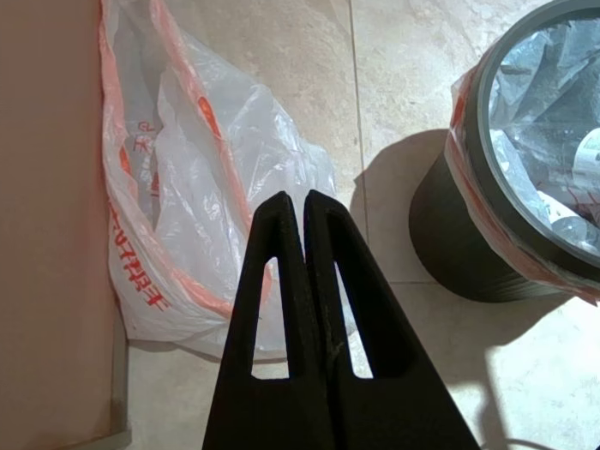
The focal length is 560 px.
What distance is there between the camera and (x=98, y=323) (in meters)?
0.500

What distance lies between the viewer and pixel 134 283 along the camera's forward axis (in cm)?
50.9

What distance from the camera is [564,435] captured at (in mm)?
693

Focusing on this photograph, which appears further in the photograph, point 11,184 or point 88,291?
point 88,291

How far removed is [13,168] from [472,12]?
77.6 centimetres

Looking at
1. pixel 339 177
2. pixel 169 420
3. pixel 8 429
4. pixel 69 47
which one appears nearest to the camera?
pixel 8 429

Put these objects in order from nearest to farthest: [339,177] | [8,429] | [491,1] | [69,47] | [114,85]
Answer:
[8,429], [69,47], [114,85], [339,177], [491,1]

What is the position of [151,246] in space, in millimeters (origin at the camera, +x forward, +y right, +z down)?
(495, -136, 19)

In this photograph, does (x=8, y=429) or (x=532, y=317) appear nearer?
(x=8, y=429)

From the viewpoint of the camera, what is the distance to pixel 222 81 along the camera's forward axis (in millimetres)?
701

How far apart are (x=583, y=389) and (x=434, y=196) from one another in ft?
1.027

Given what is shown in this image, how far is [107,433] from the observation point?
1.760 feet

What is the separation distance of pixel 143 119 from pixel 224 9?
0.340m

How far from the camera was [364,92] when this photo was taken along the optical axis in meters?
0.823

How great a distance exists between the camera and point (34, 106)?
0.359 meters

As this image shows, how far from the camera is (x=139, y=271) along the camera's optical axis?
0.503 meters

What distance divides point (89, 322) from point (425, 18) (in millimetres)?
682

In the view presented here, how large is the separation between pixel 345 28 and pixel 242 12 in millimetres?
157

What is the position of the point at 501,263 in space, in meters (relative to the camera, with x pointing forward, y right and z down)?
(0.560, 0.192, 0.037)

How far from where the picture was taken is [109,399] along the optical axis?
1.793 feet

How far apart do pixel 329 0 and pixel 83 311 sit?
631 millimetres

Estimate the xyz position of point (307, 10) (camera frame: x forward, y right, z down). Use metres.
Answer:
(0.862, 0.007, -0.326)

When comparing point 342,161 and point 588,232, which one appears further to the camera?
point 342,161
